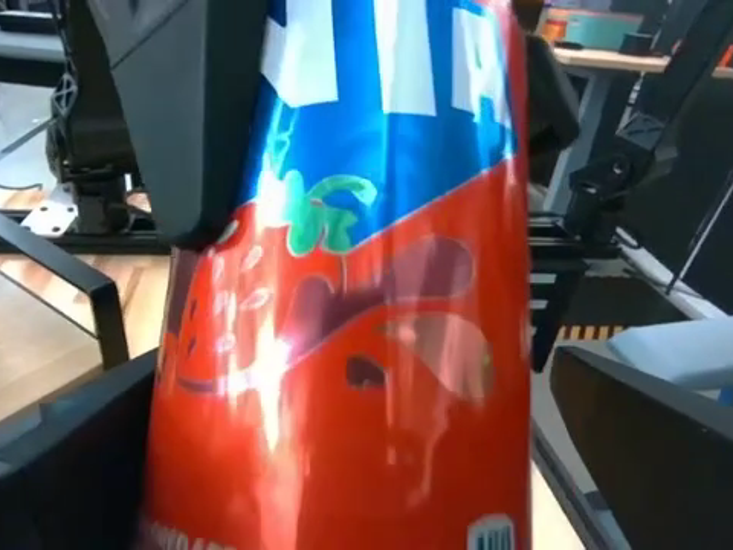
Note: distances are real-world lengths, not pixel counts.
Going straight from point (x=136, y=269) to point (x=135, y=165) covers 10.8 centimetres.
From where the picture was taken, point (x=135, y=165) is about 49.5 centimetres away.
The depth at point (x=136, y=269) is 49.9 centimetres.
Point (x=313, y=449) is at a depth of 6.1 centimetres.
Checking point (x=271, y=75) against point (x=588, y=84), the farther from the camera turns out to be point (x=588, y=84).
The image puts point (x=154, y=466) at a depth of 7.2 centimetres.
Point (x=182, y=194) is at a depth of 7.1 centimetres.
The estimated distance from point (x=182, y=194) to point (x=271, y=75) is 2.2 centimetres.
